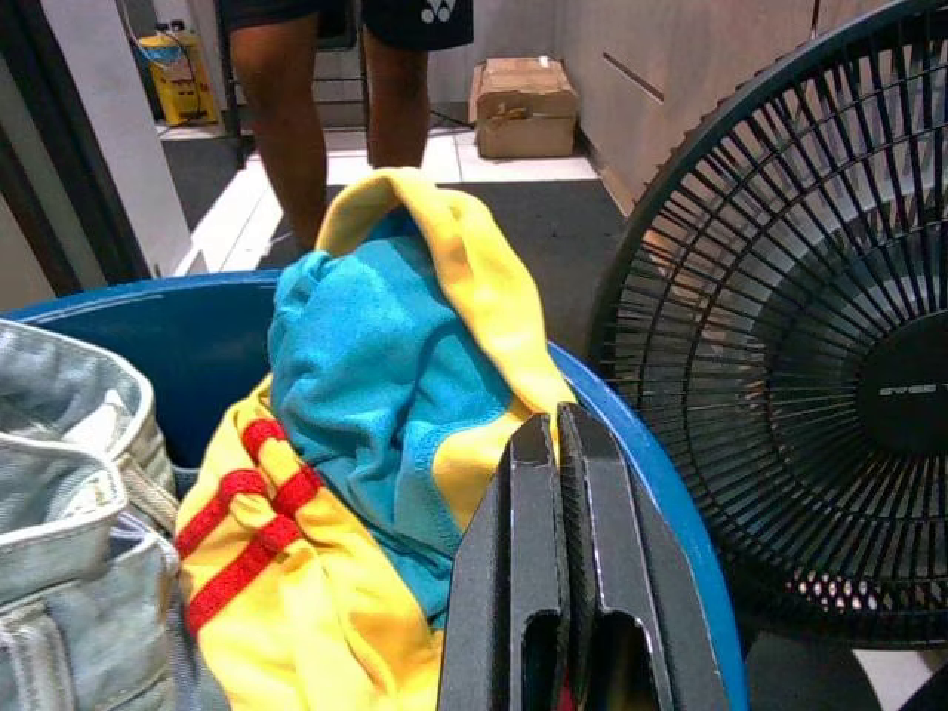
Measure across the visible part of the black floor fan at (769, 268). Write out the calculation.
Real size ≈ 28.2 cm
Opposite edges: (769, 68), (769, 628)
Apparent size = 628 − 68 = 560 px
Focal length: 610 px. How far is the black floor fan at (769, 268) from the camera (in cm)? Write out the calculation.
Depth = focal length × real size ÷ apparent size = 610 × 28.2 ÷ 560 = 30.7 cm
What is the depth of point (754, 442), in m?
0.32
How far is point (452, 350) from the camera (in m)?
0.21
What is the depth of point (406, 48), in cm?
100.2
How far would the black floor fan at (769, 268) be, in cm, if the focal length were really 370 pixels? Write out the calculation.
Depth = focal length × real size ÷ apparent size = 370 × 28.2 ÷ 560 = 18.6 cm
